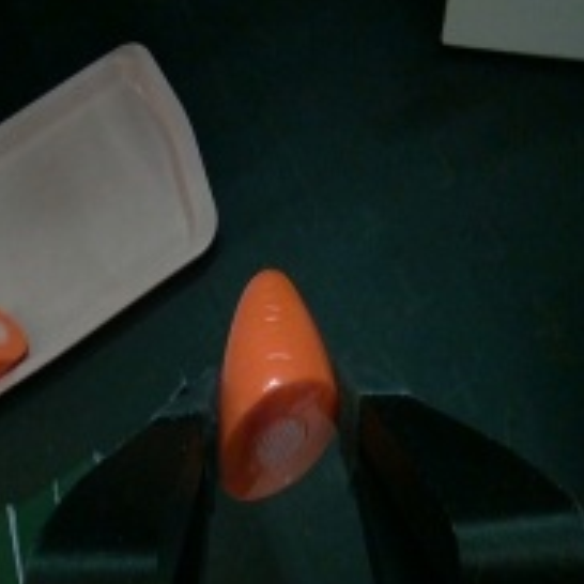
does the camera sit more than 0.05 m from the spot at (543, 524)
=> Yep
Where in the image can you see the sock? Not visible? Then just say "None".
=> None
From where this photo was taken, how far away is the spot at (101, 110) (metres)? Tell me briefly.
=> Approximately 0.341 m.
